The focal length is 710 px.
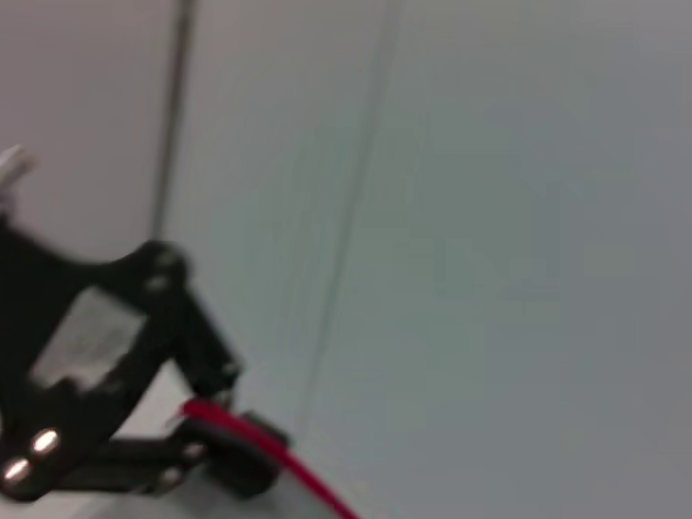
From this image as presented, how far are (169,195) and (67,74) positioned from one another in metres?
0.169

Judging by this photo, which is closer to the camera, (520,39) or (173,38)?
(520,39)

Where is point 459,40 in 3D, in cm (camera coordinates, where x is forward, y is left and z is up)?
(50.4, -8.0, 15.4)

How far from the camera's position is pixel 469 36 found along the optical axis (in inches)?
19.53

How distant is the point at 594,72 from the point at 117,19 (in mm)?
540

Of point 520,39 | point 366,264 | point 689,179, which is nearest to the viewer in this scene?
point 689,179

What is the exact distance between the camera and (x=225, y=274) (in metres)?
0.747

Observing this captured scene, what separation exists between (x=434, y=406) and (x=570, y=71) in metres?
0.246

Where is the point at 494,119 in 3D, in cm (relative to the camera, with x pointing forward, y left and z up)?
(47.7, -9.9, 9.4)

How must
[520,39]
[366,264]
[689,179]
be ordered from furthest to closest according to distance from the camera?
[366,264] > [520,39] > [689,179]

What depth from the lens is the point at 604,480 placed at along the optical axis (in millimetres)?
402

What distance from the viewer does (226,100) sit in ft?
2.402

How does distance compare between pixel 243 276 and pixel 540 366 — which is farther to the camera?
pixel 243 276

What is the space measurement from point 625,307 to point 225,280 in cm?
45.1

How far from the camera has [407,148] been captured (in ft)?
1.785

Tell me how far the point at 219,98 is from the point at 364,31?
219mm

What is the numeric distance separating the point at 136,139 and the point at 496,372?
532 mm

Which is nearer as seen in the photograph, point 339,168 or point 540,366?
point 540,366

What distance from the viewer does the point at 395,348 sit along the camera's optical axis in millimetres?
552

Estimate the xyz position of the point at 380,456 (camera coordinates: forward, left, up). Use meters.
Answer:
(0.559, -0.027, -0.155)

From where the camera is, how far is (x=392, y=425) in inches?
21.71

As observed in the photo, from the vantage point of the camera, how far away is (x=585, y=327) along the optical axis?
0.413 m

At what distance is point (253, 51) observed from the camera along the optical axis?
27.29 inches
